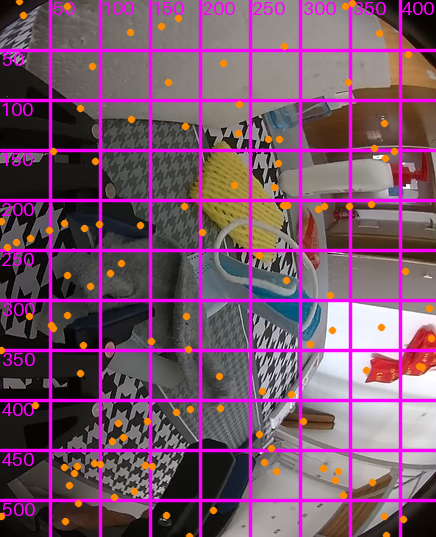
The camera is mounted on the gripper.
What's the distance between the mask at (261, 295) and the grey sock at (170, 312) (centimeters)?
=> 5.9
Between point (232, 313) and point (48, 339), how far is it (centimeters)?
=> 15.6
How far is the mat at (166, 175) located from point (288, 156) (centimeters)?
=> 21.3
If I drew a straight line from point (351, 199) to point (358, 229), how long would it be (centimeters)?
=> 91.9
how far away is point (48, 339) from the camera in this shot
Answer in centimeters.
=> 9.3
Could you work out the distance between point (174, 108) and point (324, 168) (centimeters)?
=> 17.5
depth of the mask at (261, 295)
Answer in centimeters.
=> 10.8
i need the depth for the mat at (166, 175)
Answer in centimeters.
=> 13.6
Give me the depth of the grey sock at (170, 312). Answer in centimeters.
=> 13.1
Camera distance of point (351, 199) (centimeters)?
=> 266.9
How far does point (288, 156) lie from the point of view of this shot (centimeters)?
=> 25.0
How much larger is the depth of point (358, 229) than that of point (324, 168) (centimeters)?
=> 198.6
